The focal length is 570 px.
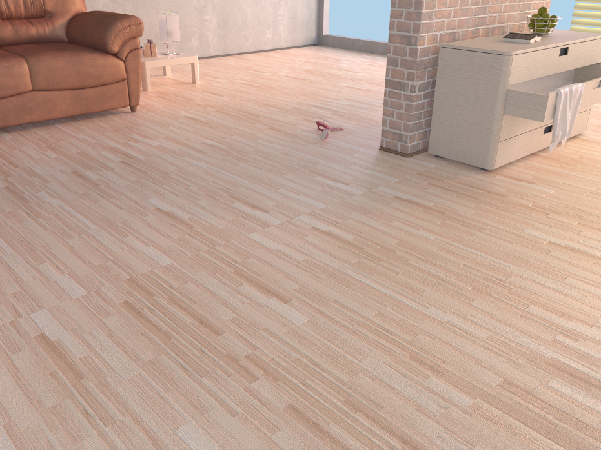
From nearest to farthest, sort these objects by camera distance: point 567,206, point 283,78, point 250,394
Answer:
1. point 250,394
2. point 567,206
3. point 283,78

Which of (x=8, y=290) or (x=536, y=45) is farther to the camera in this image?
(x=536, y=45)

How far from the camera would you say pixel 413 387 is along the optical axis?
4.88ft

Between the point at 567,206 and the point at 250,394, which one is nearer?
the point at 250,394

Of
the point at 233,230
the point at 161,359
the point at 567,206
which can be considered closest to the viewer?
the point at 161,359

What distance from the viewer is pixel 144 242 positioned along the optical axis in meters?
2.22

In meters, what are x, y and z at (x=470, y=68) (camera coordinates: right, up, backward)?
(0.86, 0.79, -2.92)

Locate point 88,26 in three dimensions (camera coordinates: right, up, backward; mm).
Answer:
(-1478, 1389, -3991)

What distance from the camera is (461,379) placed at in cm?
152

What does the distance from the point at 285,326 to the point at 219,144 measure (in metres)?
1.92

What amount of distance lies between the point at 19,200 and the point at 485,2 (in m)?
2.69

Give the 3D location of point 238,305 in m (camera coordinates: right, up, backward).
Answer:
(-0.20, -0.26, -1.83)

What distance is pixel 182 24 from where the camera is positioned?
19.8ft

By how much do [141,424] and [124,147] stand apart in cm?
228

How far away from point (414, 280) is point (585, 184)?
141 cm

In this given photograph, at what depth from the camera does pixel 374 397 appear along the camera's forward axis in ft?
4.76

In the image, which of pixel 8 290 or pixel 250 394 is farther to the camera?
pixel 8 290

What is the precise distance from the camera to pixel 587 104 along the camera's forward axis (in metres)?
3.04

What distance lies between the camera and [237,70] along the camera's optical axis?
5693 mm

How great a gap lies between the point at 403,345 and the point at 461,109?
5.77ft

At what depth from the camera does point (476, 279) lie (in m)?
2.00

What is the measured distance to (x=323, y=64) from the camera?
6060 millimetres

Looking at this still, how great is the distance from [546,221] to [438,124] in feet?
3.03
